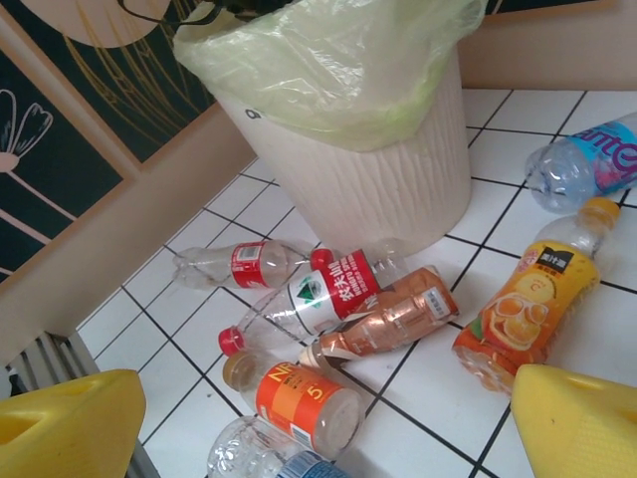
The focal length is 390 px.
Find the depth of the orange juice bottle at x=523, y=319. Somewhere near 30.2 centimeters.
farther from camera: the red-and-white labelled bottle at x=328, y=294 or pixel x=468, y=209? Probably pixel x=468, y=209.
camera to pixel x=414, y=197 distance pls Its depth is about 40.6 centimeters.
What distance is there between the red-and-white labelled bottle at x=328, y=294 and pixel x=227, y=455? Roughly 17.1 centimeters.
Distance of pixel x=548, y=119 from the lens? Around 52.5 centimeters.
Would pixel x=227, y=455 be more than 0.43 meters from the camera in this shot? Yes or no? No
